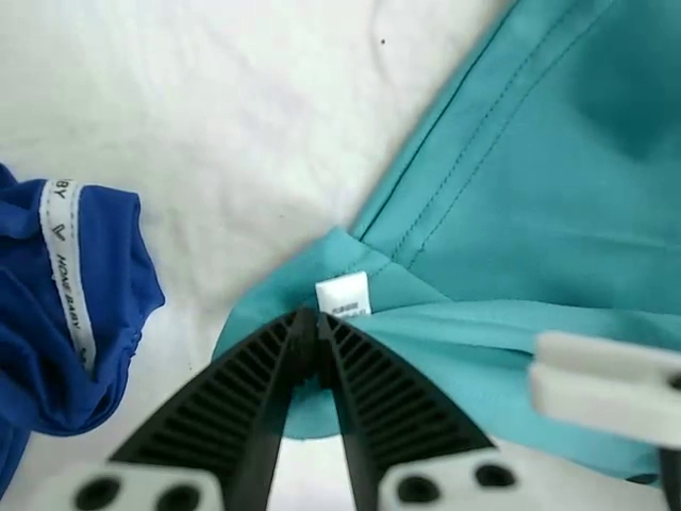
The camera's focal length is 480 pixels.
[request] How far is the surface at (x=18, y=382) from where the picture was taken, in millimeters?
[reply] Close to 154 millimeters.
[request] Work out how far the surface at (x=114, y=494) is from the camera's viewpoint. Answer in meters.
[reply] Around 0.072 meters.
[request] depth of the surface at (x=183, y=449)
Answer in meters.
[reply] Looks like 0.084 meters.
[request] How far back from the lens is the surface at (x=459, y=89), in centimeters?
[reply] It's 14.7 centimeters away.
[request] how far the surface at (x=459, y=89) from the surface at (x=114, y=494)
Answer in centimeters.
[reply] Approximately 13.3 centimeters.
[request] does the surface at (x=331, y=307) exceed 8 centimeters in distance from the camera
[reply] yes
